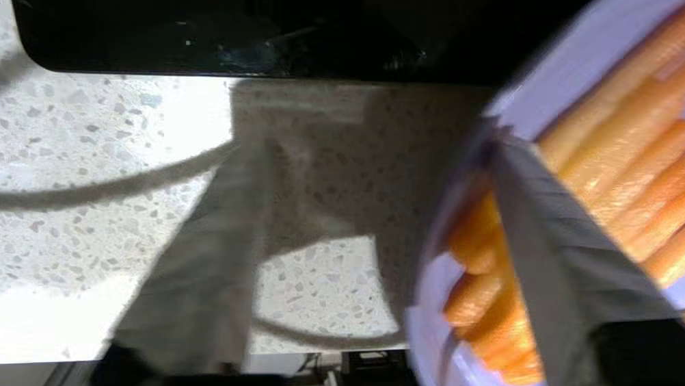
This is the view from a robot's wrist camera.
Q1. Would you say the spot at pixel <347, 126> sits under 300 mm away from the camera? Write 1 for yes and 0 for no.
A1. 1

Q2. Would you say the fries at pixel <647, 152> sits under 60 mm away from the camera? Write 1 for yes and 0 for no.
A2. 0

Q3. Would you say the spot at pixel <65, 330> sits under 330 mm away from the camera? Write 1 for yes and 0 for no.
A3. 1

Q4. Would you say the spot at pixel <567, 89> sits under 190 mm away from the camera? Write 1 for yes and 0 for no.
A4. 1

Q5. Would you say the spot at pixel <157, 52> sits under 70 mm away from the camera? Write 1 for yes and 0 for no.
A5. 0

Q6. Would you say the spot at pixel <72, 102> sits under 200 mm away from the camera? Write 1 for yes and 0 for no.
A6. 1

